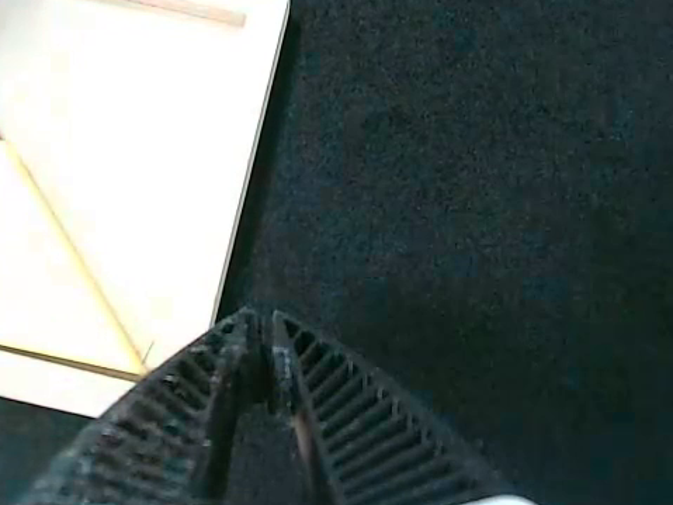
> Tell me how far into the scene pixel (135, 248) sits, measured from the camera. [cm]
Pixel (135, 248) sits about 16.3 centimeters away.
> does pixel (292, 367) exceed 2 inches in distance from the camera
Yes.
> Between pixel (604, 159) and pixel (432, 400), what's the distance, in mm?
roughly 84 millimeters
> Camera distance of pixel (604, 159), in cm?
Approximately 18.4 centimeters.
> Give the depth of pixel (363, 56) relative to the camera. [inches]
Roughly 7.2 inches.
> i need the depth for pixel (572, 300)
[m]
I'd say 0.175 meters.
